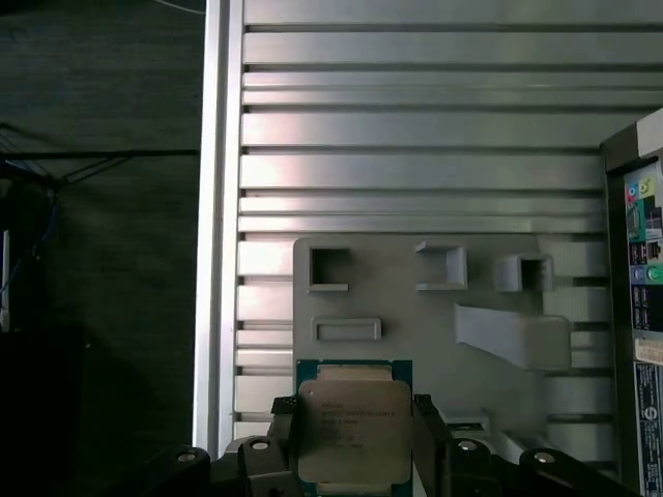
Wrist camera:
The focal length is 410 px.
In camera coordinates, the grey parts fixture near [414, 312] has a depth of 0.358 m.
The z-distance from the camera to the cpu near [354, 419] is 0.152 m.
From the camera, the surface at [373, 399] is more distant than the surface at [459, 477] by 0.057 m.
